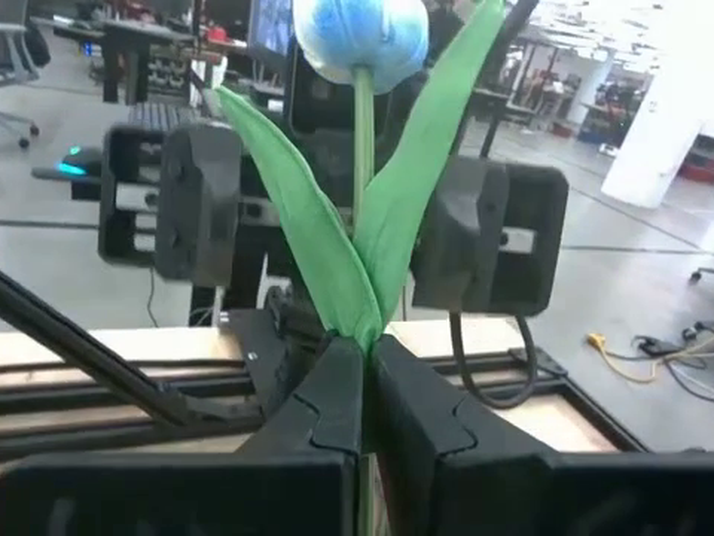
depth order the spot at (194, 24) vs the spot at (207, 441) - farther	spot at (194, 24)
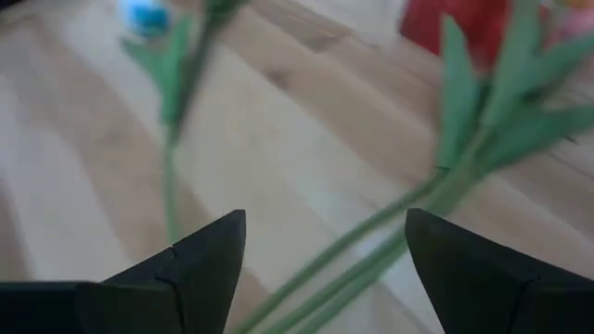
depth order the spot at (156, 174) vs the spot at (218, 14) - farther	spot at (218, 14)
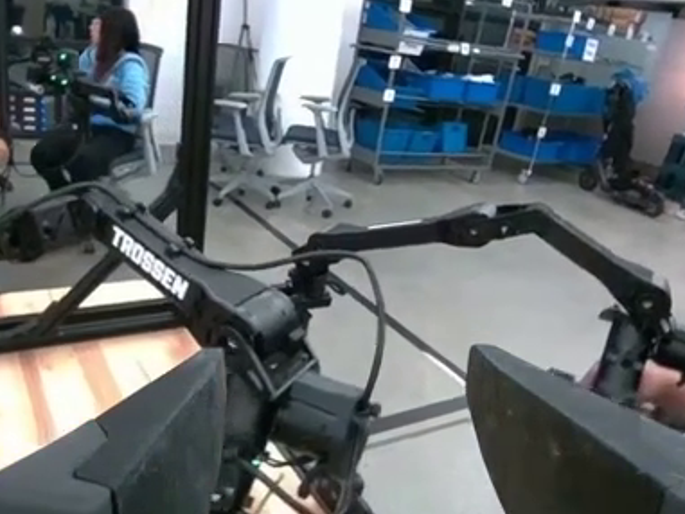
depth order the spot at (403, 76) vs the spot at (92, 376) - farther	spot at (403, 76)
